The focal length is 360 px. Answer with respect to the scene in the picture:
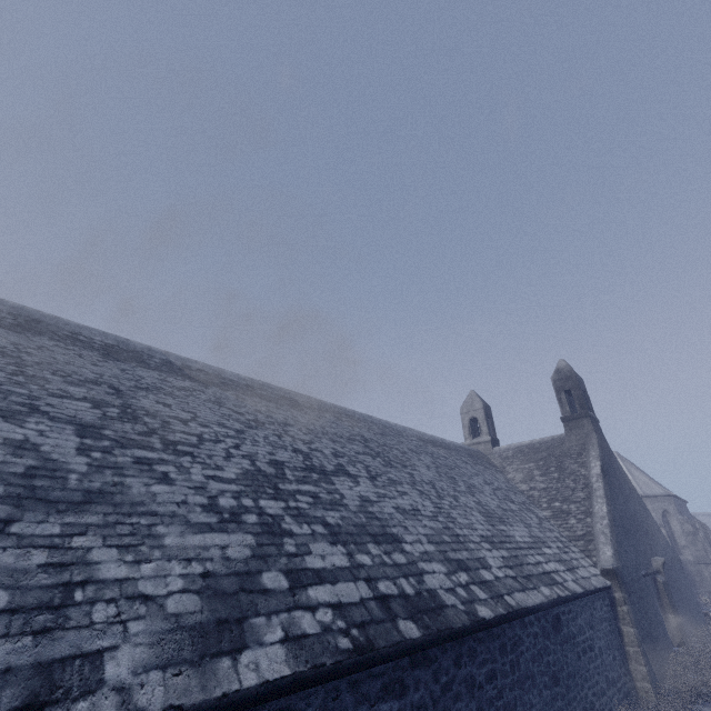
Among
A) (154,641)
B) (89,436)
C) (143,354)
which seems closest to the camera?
(154,641)

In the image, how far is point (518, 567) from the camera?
8484mm

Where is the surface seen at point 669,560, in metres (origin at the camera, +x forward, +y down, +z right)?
(17.81, 10.27, 15.73)

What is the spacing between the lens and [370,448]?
11672 mm

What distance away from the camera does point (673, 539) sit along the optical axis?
102ft

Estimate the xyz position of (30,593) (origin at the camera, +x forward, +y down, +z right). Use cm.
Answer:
(299, 201, -274)

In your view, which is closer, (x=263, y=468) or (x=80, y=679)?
(x=80, y=679)

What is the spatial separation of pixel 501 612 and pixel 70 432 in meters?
7.64

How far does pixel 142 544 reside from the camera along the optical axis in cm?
398

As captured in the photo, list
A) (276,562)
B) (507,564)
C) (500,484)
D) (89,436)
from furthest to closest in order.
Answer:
(500,484)
(507,564)
(89,436)
(276,562)

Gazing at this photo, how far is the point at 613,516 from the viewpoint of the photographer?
43.6 feet

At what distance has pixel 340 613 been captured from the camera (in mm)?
4434

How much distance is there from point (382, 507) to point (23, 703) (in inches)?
245

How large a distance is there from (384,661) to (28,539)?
13.3 ft

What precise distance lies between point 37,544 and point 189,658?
1836 millimetres

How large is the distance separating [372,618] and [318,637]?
970 mm

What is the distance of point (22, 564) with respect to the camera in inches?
125

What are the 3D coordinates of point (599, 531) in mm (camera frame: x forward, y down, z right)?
(12438, 6160, 8531)

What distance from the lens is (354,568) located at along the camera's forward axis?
17.7ft

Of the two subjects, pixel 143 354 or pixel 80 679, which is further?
pixel 143 354

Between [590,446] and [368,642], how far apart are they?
16.8 metres

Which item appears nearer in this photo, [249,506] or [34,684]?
[34,684]

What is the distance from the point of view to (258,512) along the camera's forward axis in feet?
18.2
